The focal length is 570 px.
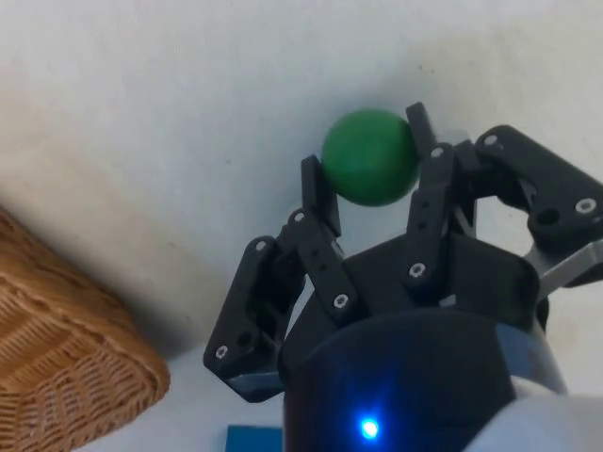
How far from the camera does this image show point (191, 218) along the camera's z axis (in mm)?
343

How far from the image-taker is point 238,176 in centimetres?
32.2

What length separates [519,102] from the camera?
0.294 meters

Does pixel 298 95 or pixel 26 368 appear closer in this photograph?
pixel 298 95

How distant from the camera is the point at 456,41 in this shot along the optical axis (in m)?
0.272

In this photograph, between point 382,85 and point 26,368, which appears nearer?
point 382,85

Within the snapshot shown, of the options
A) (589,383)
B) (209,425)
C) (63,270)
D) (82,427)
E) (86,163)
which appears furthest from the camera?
(209,425)

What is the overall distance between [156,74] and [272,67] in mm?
57

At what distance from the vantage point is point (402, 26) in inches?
10.50

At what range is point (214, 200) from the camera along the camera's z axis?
33.3 cm

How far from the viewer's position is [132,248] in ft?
1.174

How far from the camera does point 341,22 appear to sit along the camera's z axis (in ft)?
0.869

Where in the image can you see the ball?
[370, 155]

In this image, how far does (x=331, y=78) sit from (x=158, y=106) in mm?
89

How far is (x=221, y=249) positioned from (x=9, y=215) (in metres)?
0.124

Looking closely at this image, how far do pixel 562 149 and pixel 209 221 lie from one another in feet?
0.665

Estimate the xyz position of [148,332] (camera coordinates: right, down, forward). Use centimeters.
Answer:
(-11.2, 7.0, 41.4)

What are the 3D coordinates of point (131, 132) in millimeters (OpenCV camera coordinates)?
(-90, -55, 303)
